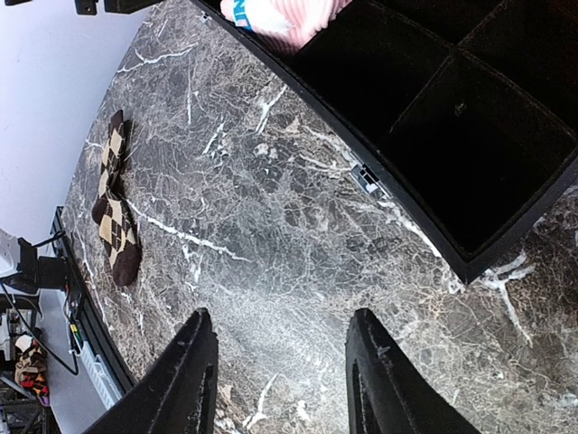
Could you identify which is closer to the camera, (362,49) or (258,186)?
(362,49)

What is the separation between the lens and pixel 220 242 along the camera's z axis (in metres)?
0.282

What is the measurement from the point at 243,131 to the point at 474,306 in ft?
0.801

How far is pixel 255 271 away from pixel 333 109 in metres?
0.153

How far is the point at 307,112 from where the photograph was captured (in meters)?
0.250

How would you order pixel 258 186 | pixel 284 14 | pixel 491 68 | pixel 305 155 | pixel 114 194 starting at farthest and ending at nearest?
1. pixel 114 194
2. pixel 258 186
3. pixel 305 155
4. pixel 284 14
5. pixel 491 68

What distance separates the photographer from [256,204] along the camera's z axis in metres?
0.266

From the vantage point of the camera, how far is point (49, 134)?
53.7cm

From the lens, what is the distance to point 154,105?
0.402 m

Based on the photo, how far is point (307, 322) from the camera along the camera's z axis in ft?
0.726

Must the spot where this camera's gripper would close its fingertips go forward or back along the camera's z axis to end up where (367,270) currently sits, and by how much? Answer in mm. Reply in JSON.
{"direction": "forward", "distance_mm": 122}

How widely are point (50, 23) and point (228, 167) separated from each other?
0.557 m

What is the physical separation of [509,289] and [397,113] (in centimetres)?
14.0

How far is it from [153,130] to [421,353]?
398 millimetres

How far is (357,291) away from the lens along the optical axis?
20.4cm

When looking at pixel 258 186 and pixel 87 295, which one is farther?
pixel 87 295

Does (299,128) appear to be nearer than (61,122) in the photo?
Yes

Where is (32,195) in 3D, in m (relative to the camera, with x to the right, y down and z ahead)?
(-0.582, -0.052, 0.569)

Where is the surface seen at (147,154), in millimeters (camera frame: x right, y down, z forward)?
(-179, -86, 387)

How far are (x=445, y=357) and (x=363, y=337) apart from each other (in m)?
0.142

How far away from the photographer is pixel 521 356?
0.135 metres

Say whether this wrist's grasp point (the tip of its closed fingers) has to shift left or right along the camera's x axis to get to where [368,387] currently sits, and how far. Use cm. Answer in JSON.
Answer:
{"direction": "right", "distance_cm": 1.8}

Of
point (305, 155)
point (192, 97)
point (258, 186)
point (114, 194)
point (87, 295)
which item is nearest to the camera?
point (305, 155)

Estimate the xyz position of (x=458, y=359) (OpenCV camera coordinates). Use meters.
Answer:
(0.111, 0.088, 0.158)

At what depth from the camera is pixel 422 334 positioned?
17.4cm

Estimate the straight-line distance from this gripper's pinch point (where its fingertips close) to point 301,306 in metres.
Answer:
0.151

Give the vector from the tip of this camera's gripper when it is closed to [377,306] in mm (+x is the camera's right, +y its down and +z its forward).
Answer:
(64, 29, 113)
